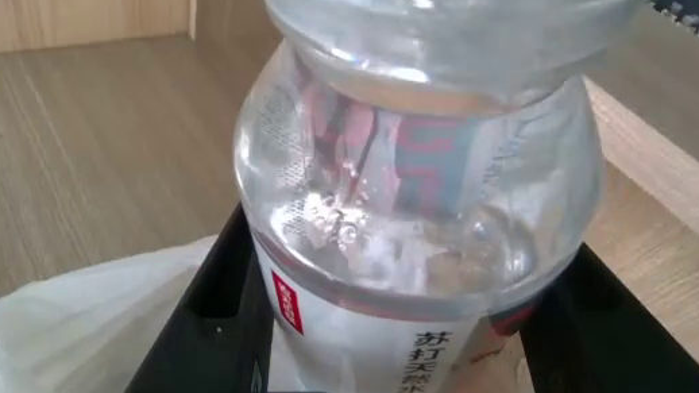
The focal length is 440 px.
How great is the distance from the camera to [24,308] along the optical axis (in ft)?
0.854

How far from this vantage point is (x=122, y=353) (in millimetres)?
294

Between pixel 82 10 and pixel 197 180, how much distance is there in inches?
9.60

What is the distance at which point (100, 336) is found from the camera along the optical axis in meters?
0.288

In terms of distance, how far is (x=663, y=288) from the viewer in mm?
332

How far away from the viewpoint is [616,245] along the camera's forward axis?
1.147 ft

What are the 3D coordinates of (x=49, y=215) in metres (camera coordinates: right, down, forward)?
(-0.241, 0.015, 0.352)

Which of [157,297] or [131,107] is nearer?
[157,297]

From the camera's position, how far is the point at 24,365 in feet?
0.821

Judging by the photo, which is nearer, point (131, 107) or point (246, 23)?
point (131, 107)

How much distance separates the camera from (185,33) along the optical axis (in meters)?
0.552

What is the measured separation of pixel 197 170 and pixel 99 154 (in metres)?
0.088

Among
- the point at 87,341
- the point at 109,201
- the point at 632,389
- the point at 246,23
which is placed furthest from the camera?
the point at 246,23

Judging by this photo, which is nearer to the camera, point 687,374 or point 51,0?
point 687,374

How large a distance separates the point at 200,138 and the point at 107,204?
4.57 inches

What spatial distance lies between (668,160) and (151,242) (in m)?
0.349

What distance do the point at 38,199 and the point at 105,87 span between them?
157 millimetres

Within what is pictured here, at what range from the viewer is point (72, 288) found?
281mm

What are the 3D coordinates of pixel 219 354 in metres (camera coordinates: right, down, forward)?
(-0.022, 0.027, 0.074)

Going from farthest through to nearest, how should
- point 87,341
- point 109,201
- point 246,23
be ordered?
point 246,23 > point 109,201 > point 87,341

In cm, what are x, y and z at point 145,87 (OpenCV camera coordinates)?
(-22.1, -11.9, 47.8)

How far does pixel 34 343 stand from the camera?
10.19 inches

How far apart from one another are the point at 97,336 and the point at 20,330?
4.4 cm
